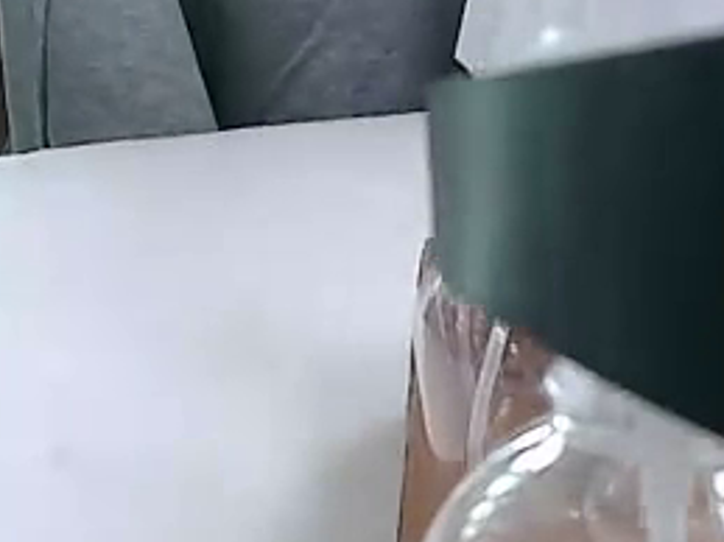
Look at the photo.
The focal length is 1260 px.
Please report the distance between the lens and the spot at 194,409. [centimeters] Looks like 35.9 cm.
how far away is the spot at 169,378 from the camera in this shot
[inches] It's roughly 14.7 in from the lens.
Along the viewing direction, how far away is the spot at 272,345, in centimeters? 38.0 cm or so.
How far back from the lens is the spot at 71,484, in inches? Maybe 13.4 in.
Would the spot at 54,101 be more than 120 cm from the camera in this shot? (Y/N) N
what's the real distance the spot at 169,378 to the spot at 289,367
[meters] My estimate is 0.034 m.
